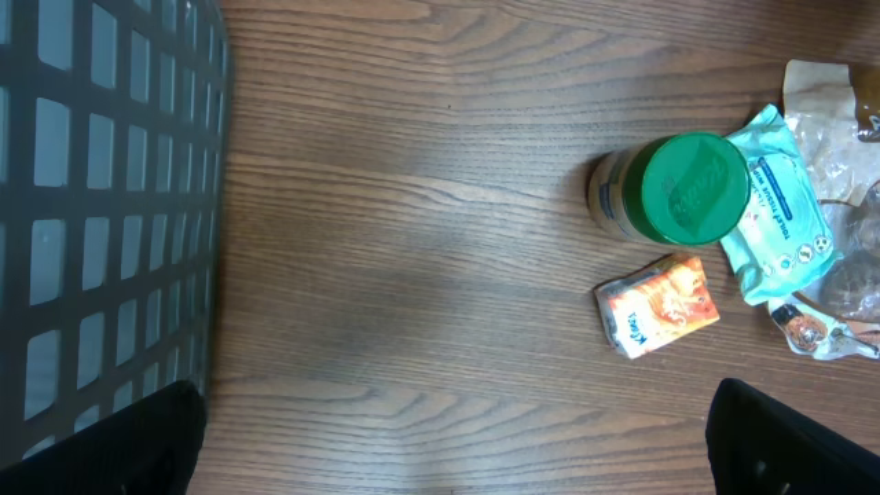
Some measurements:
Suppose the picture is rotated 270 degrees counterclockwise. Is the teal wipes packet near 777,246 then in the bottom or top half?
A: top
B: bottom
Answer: B
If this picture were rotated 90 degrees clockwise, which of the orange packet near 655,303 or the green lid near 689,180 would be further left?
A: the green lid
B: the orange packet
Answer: B
